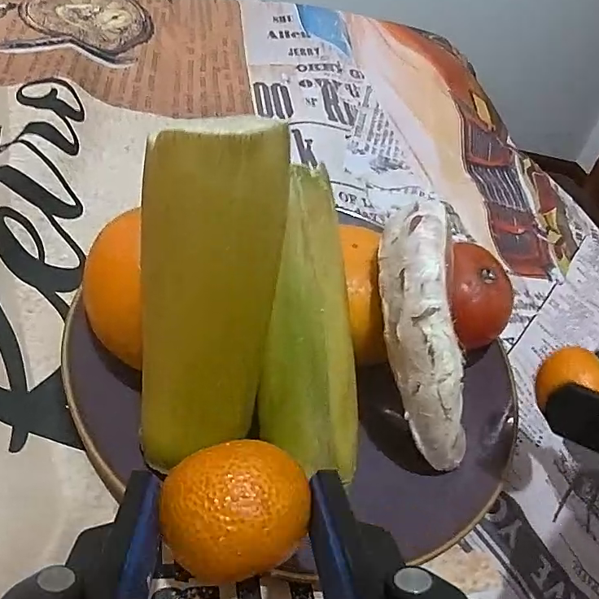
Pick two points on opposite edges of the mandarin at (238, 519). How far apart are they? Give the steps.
Actual span ≈ 3.8 cm
Edges: (216, 444), (255, 576)
Span in pixels = sqrt((255 - 216)^2 + (576 - 444)^2) = 138 px
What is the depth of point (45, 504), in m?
0.16
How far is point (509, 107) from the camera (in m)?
1.46
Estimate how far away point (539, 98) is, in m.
1.45
